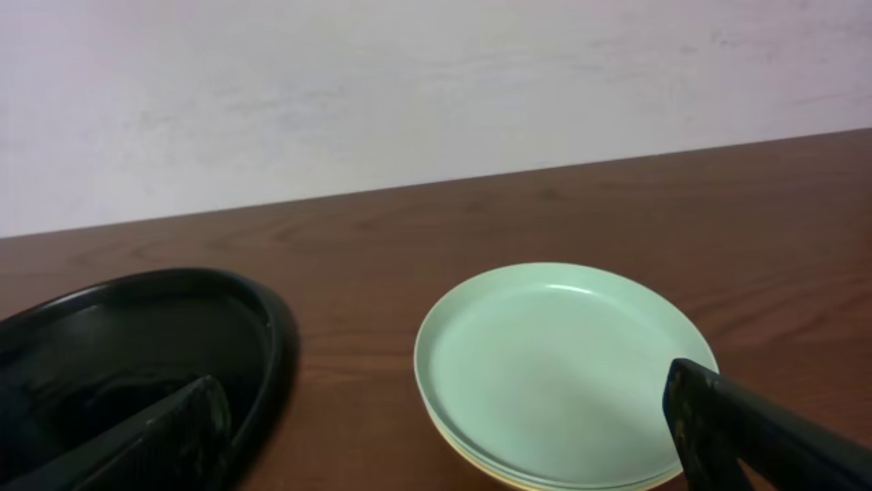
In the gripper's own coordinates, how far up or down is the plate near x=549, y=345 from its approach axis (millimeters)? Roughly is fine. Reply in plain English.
The up/down offset of the plate near x=549, y=345 from the tool axis, in the tool frame, is 126 mm down.
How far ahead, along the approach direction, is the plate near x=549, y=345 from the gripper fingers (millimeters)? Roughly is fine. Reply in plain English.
For the fingertips to be even with the plate near x=549, y=345, the arm must advance 186 mm.
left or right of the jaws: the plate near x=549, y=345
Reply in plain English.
To bring the tool in line with the plate near x=549, y=345, nudge it right.
